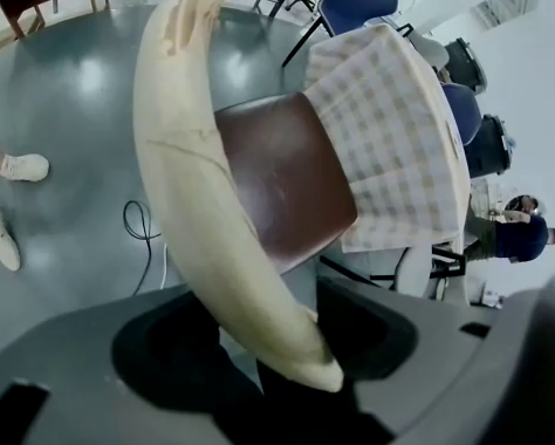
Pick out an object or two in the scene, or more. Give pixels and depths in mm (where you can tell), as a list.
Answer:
- cable [138,235]
- seat [285,189]: 369 mm

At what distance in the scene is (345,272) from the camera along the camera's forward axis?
814 millimetres

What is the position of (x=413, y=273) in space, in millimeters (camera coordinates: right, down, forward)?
(580, 235, 659)

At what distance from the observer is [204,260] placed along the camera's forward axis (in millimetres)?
65

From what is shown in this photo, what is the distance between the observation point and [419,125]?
1.093ft

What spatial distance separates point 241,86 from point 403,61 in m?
0.73

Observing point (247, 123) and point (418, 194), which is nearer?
point (247, 123)

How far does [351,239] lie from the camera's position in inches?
24.15

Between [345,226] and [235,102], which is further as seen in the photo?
[235,102]

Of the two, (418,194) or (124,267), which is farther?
(124,267)

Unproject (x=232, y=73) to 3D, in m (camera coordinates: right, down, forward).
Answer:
(-0.227, -0.755, 0.689)

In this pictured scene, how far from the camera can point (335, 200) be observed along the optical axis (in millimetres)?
436

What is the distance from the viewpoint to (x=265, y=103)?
337mm

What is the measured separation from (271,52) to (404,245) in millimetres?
1229

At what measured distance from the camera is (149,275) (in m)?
0.58

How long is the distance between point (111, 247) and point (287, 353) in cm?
75.6

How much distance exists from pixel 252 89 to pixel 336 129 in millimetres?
536

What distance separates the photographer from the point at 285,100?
1.173 ft
